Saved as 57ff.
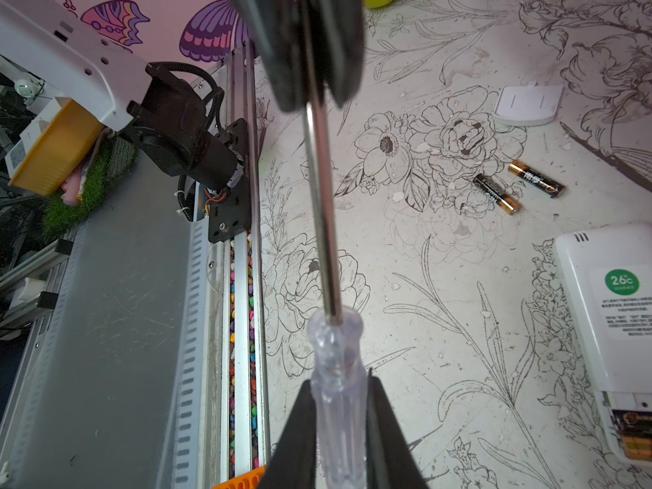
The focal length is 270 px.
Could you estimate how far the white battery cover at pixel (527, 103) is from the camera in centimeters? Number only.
24.3
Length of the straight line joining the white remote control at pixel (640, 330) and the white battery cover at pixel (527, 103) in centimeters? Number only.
19.1
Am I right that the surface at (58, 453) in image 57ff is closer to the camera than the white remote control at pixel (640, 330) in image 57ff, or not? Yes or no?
no
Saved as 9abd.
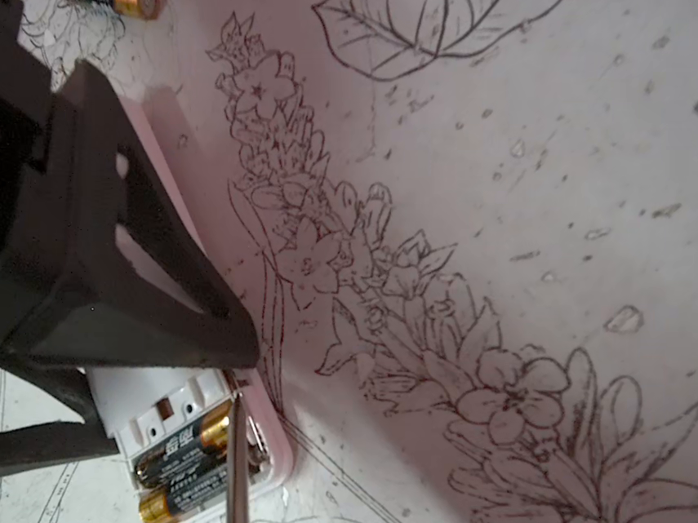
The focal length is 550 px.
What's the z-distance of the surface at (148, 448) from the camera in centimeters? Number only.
15.5
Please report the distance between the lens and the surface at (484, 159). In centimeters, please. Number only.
14.8
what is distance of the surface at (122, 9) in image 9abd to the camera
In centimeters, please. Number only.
19.2
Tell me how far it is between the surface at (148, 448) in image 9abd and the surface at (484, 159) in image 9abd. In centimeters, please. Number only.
11.9
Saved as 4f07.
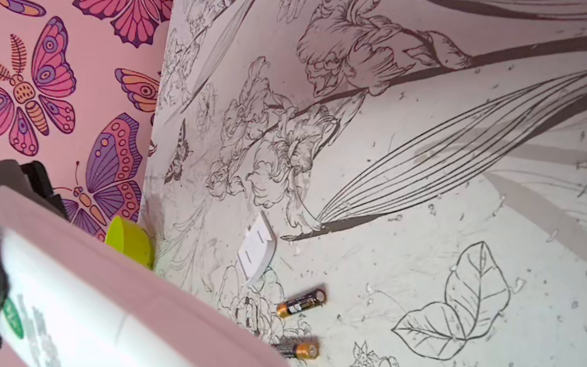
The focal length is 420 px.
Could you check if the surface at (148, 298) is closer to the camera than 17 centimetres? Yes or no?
yes
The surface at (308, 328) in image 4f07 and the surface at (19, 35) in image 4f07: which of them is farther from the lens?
surface at (19, 35) in image 4f07
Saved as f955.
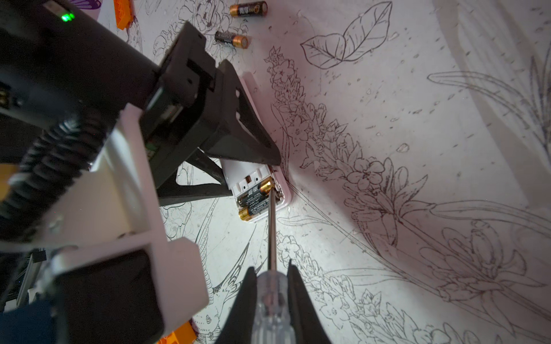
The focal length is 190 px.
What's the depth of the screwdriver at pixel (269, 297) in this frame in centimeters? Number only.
7.3
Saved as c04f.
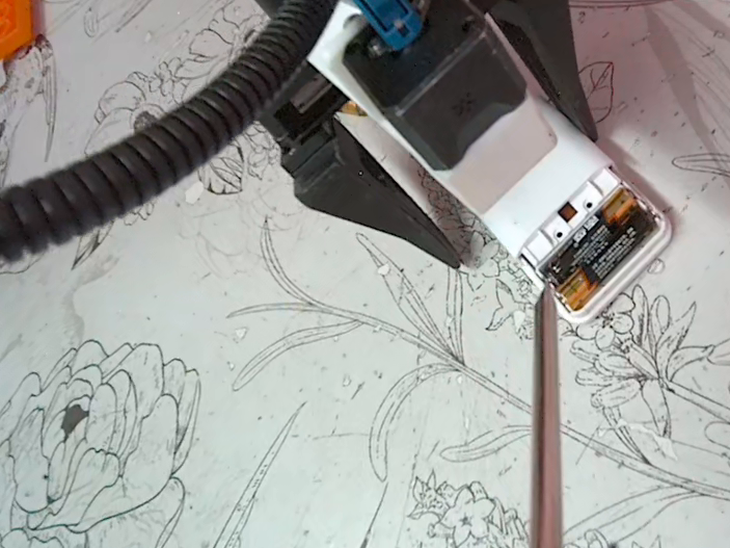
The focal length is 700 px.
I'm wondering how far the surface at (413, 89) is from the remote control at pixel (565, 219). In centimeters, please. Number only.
11.1
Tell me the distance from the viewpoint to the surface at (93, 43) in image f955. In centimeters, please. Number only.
8.7
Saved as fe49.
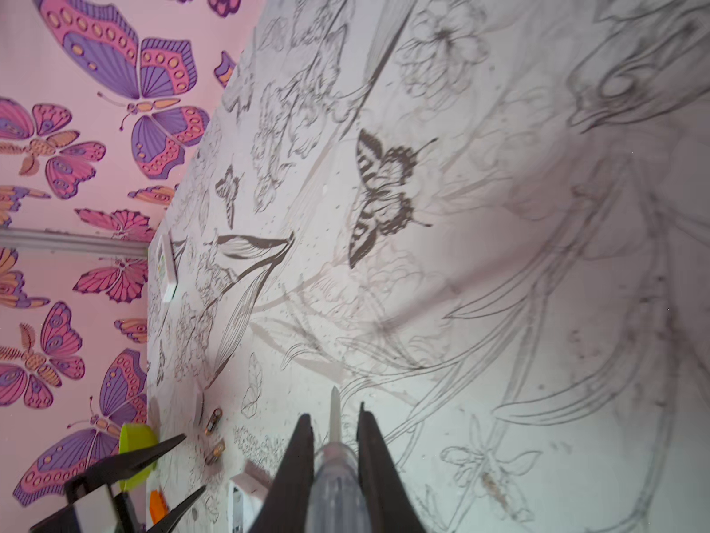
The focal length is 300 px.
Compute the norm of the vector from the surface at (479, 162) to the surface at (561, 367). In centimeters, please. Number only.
9.1
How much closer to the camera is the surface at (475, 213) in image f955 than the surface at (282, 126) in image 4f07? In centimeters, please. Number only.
25.8
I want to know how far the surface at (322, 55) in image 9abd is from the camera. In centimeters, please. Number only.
16.8
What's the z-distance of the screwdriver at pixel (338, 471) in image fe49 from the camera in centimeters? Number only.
7.0
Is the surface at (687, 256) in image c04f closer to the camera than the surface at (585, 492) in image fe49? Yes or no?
no
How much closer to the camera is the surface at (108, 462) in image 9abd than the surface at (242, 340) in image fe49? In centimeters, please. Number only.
15.4
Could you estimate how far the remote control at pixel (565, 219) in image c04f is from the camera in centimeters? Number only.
26.0
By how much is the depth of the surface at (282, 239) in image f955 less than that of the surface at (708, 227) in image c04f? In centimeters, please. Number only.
7.7
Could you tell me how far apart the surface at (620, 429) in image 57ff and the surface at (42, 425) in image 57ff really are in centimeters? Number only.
70.7
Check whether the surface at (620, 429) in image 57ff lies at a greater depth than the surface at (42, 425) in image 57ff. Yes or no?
no
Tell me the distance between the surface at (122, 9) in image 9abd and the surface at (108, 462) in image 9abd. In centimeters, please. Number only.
14.9
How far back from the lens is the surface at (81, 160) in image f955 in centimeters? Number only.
6.8
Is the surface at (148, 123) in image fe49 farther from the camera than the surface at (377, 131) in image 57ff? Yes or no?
yes
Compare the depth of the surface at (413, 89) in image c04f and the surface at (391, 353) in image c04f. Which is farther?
surface at (391, 353) in image c04f
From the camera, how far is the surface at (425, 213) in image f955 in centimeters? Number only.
11.8
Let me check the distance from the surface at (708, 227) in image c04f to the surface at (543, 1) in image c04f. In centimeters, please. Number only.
10.1
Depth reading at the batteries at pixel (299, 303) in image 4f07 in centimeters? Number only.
29.6
